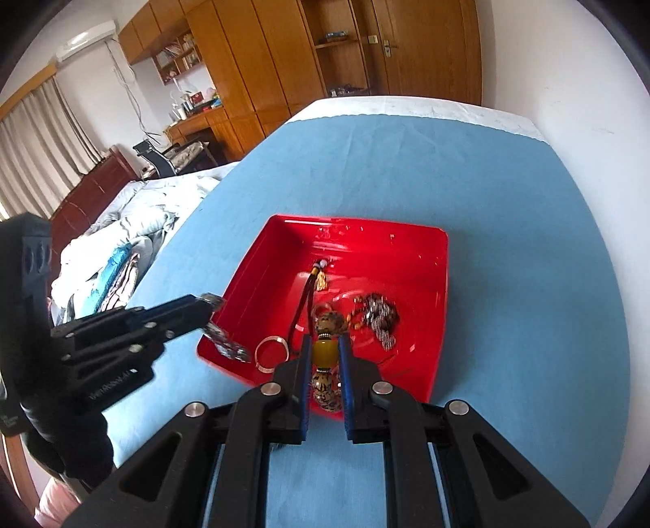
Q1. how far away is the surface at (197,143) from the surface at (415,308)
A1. 2502 mm

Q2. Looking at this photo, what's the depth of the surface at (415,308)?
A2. 298 mm

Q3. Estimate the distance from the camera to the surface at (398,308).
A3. 305 mm

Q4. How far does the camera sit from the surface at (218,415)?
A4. 67 mm

